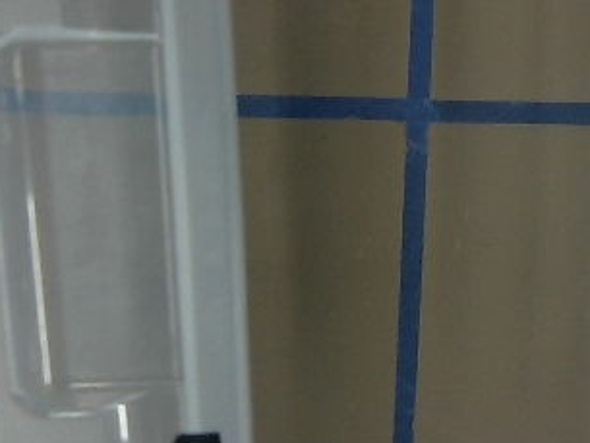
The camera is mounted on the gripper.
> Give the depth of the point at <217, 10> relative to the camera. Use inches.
~7.2 inches.
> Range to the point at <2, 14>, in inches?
~14.9 inches.
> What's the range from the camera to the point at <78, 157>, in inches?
~15.6 inches.
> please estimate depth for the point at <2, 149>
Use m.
~0.396 meters.
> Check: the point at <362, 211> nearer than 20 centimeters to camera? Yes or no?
No.
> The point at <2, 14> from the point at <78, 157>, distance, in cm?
~6.5 centimeters.
